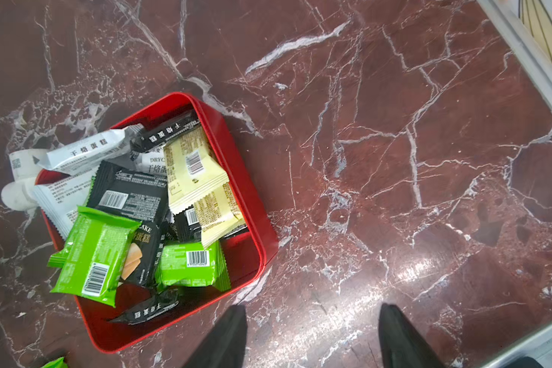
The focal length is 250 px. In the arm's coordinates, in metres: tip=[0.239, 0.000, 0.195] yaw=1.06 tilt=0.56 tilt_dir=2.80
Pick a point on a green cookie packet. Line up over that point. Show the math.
Green cookie packet: at (193, 264)
Where the gripper would land: (330, 236)
Gap right in the picture ≈ -0.136 m
Gap up in the picture ≈ -0.023 m
Picture right, in the arm's axes = (cos(yaw), sin(yaw)) = (cos(1.06), sin(1.06)) = (0.489, 0.872)
Picture up, in the arm's axes = (-sin(yaw), cos(yaw)) = (-0.872, 0.489)
Move = gap right × picture right + gap up × picture up = -0.136 × (0.489, 0.872) + (-0.023) × (-0.872, 0.489) = (-0.046, -0.130) m
Target = tip + move = (0.239, 0.000) + (-0.046, -0.130) = (0.193, -0.130) m
Distance to move = √((-0.046)² + (-0.130)²) = 0.138 m
Already lined up (within 0.02 m)? 0.138 ≥ 0.02, so no
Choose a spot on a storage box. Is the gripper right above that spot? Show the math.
Storage box: at (110, 338)
Where the gripper would land: (330, 236)
Gap right in the picture ≈ -0.213 m
Gap up in the picture ≈ -0.090 m
Picture right, in the arm's axes = (cos(yaw), sin(yaw)) = (cos(1.06), sin(1.06)) = (0.489, 0.872)
Picture up, in the arm's axes = (-sin(yaw), cos(yaw)) = (-0.872, 0.489)
Move = gap right × picture right + gap up × picture up = -0.213 × (0.489, 0.872) + (-0.090) × (-0.872, 0.489) = (-0.026, -0.230) m
Target = tip + move = (0.239, 0.000) + (-0.026, -0.230) = (0.213, -0.230) m
Distance to move = √((-0.026)² + (-0.230)²) = 0.231 m
Lined up (within 0.02 m)? 0.231 ≥ 0.02, so no
